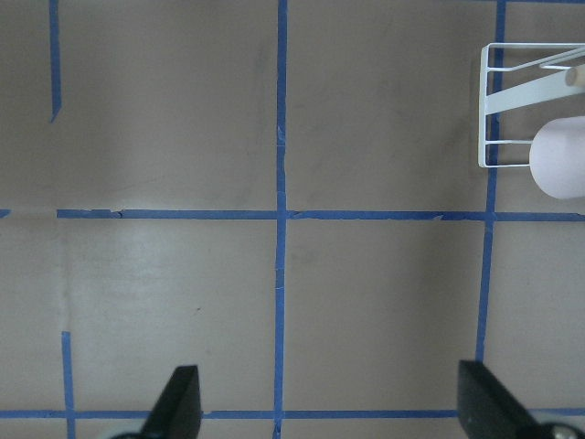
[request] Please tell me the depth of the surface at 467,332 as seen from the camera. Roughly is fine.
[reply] 50 cm.
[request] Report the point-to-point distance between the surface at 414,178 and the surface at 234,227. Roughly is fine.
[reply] 21 cm.
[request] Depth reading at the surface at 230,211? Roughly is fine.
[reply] 48 cm.
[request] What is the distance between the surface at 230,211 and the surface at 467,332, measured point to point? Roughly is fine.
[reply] 31 cm.
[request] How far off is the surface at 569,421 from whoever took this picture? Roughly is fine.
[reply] 52 cm.
